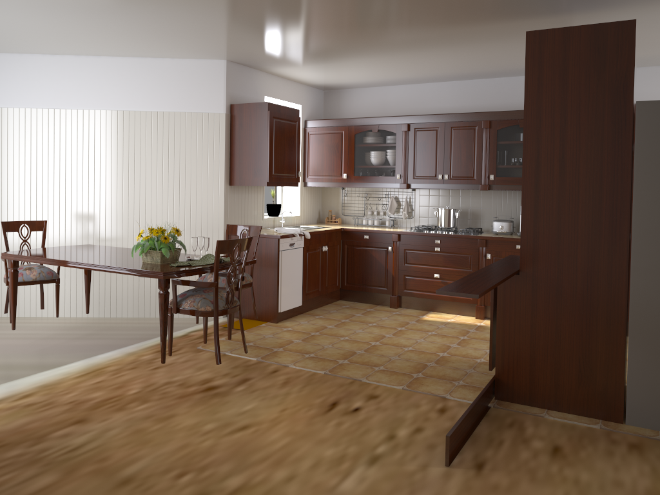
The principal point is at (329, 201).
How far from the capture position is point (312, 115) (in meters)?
6.82

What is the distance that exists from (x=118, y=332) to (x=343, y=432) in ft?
8.76

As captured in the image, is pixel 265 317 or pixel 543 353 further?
pixel 265 317

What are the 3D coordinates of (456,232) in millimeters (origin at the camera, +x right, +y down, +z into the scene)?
(1291, 317, 5807)

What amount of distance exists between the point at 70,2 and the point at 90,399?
99.2 inches

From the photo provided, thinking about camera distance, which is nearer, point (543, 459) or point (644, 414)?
point (543, 459)

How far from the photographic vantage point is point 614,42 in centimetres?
309

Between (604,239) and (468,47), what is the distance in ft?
7.30

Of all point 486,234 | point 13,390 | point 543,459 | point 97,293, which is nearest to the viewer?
point 543,459

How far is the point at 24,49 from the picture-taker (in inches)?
201

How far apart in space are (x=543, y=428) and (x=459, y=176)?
3103mm

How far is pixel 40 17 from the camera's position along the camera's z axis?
4.08 metres

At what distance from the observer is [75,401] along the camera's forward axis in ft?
10.8

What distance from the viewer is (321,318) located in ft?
17.9

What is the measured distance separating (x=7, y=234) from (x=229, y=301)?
118 inches

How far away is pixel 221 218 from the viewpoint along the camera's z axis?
542 centimetres

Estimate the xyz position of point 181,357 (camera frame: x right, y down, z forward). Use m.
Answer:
(-1.09, 1.14, 4.18)

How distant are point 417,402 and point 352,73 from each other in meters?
3.58

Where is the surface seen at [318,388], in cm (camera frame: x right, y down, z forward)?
(-7, 118, 359)

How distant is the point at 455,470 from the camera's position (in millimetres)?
2576

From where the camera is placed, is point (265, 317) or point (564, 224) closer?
point (564, 224)

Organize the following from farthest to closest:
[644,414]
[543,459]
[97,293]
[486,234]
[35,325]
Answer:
[486,234] → [97,293] → [35,325] → [644,414] → [543,459]

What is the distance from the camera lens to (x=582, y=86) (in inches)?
125
